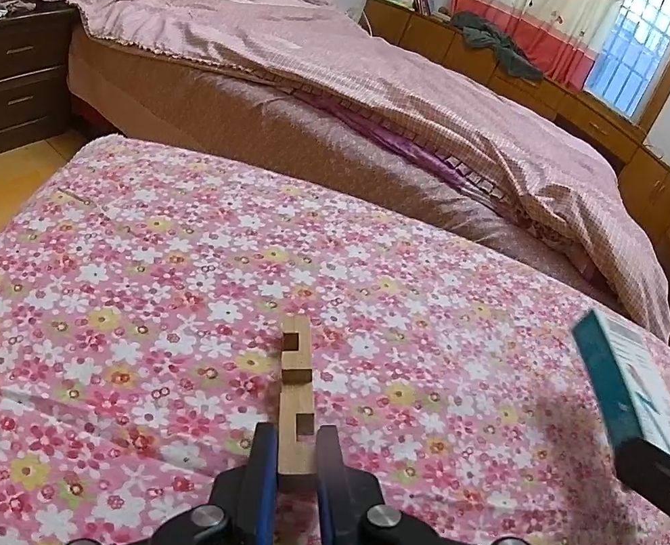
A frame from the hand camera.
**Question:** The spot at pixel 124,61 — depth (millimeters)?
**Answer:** I'd say 977 millimeters.

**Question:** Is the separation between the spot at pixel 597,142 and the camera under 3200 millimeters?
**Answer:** Yes.

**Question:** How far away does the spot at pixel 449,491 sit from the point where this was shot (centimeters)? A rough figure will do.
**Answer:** Its depth is about 13 centimeters.

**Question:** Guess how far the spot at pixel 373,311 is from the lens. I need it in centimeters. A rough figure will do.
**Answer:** It's about 20 centimeters away.

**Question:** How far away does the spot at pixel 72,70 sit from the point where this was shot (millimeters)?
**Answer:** Roughly 1107 millimeters from the viewpoint.

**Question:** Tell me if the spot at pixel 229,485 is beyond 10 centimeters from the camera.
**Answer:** No.

